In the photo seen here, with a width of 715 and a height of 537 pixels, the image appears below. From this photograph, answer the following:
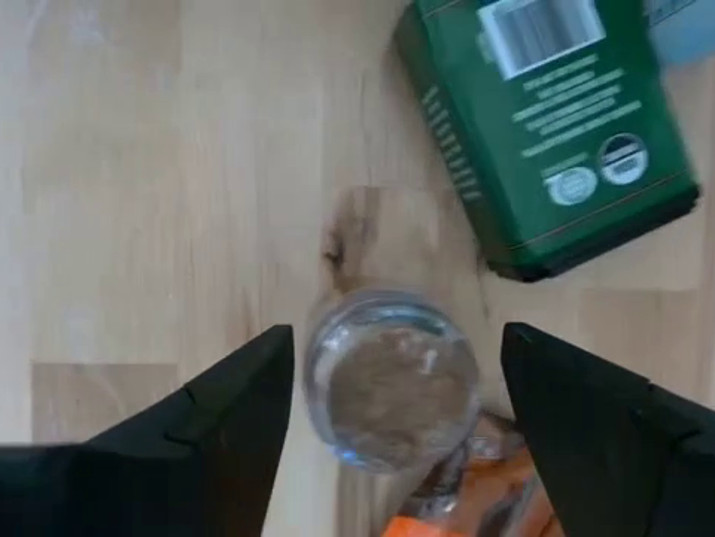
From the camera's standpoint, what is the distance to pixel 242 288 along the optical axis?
0.497 feet

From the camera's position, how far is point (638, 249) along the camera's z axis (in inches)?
6.49

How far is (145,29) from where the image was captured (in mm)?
144

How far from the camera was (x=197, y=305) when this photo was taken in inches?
5.92

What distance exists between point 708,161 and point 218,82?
0.165m

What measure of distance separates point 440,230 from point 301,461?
3.44 inches

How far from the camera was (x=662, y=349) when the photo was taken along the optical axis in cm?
16.8

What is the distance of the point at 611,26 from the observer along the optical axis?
0.125m

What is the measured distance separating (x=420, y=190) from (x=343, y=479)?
0.320 feet

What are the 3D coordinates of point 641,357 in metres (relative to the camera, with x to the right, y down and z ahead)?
(0.098, 0.031, 0.167)

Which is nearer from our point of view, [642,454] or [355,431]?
[642,454]

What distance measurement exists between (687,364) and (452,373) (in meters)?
0.128

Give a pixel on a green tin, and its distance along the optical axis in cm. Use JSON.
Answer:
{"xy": [550, 136], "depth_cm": 12.6}

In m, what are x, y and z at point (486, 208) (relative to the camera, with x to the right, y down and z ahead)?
(0.036, -0.017, 0.135)

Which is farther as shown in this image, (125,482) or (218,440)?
(218,440)

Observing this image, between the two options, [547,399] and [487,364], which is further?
[487,364]

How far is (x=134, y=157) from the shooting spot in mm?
146

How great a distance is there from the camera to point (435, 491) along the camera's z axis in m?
0.151

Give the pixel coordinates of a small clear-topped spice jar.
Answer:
(393,375)
